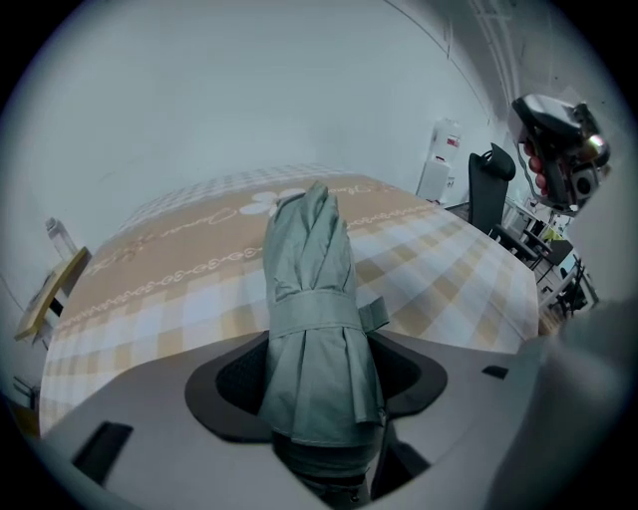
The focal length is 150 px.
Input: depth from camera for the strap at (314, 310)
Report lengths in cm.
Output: 8.7cm
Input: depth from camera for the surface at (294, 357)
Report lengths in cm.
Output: 7.4cm
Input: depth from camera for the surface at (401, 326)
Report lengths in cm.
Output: 12.0cm
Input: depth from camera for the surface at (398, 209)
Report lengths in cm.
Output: 31.3cm
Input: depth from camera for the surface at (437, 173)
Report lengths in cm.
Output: 115.4cm
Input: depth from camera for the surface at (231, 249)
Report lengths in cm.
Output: 19.9cm
